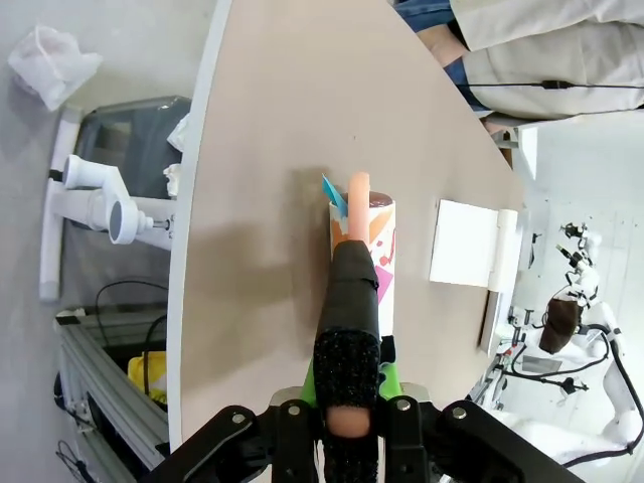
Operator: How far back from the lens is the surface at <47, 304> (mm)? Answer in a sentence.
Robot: The camera sees the surface at <47, 304> at a depth of 760 mm.
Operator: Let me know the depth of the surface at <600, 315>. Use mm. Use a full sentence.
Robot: The distance from the camera to the surface at <600, 315> comes out to 956 mm.
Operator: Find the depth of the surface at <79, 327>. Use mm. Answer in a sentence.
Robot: The distance between the lens and the surface at <79, 327> is 736 mm.
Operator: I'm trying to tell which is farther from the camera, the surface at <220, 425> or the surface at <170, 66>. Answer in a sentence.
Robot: Measured from the camera, the farther of the surface at <220, 425> and the surface at <170, 66> is the surface at <170, 66>.
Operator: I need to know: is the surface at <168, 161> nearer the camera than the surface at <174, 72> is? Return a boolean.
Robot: true
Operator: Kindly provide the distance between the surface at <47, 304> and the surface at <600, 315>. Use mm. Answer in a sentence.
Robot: A straight line from the surface at <47, 304> to the surface at <600, 315> would be 1665 mm long.
